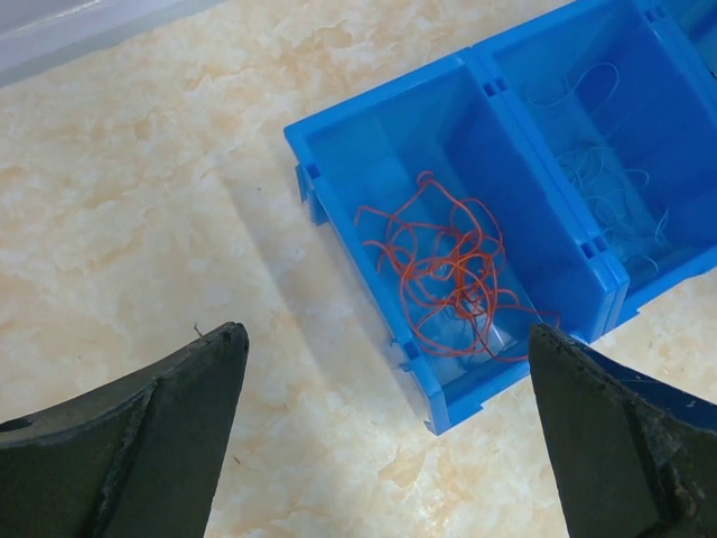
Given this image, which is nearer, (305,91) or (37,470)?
(37,470)

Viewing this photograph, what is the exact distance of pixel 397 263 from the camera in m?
0.424

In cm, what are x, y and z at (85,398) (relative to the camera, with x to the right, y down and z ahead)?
(-4.9, 2.3, 8.9)

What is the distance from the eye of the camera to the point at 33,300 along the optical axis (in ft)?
1.343

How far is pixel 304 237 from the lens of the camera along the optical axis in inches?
16.95

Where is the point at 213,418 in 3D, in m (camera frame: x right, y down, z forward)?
(-0.036, 0.037, 0.121)

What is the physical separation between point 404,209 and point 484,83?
131 millimetres

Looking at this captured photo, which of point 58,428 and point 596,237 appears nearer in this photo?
point 58,428

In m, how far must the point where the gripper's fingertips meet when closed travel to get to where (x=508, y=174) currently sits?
0.256

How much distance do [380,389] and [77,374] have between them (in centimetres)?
24.5

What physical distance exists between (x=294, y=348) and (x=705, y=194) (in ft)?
1.201

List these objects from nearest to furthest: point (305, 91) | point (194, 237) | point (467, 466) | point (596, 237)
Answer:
point (596, 237)
point (467, 466)
point (194, 237)
point (305, 91)

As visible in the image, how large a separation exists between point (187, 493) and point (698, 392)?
0.472m

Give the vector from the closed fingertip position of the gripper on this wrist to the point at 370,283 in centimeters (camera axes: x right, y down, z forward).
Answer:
(-0.1, -1.0, 16.3)

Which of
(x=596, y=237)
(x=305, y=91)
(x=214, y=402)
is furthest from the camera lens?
(x=305, y=91)

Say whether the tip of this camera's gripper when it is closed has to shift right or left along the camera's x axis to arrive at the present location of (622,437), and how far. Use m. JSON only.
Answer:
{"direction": "right", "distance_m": 0.039}

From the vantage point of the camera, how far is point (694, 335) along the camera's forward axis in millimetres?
430

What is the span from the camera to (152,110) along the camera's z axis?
17.55 inches

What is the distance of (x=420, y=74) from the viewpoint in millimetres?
343

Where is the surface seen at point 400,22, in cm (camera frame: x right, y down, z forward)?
(4.2, -24.4, 47.6)

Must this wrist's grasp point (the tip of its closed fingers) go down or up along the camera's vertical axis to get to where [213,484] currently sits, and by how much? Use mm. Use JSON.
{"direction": "down", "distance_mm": 34}

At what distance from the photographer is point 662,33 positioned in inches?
14.18

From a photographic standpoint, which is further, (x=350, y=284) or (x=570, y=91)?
(x=570, y=91)

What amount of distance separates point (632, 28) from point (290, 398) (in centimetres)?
41.0

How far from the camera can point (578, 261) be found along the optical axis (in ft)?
1.078

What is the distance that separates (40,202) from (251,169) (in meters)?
0.179

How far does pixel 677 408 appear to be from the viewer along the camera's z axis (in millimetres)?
78
